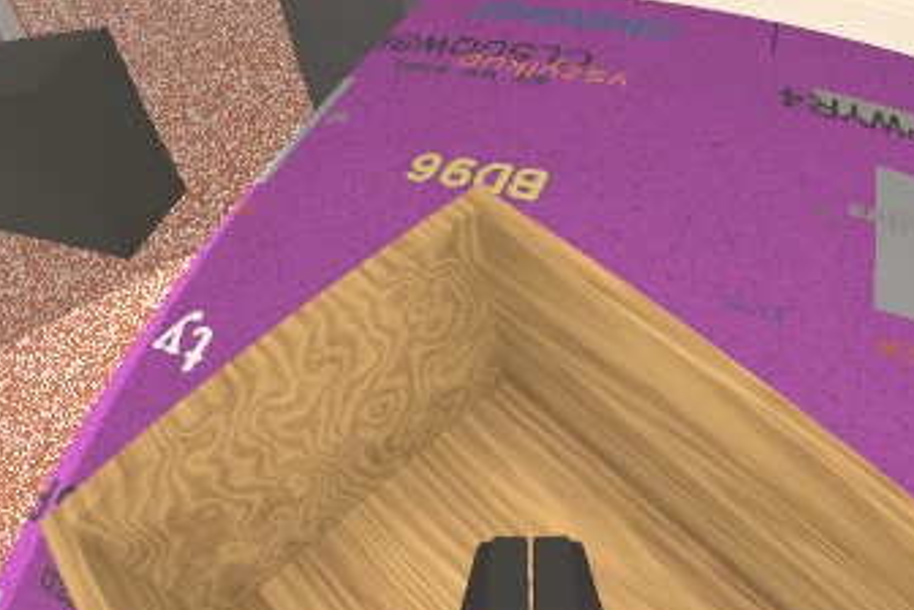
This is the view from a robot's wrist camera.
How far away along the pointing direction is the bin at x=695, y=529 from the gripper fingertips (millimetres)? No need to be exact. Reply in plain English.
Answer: Approximately 67mm.
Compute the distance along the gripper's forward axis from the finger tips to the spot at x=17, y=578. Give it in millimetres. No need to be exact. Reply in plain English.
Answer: Something like 72mm.
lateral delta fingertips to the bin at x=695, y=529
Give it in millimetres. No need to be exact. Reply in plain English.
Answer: 52mm right, more or less.
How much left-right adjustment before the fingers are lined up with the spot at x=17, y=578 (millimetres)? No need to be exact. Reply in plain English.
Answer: 213mm left to line up with the spot at x=17, y=578.
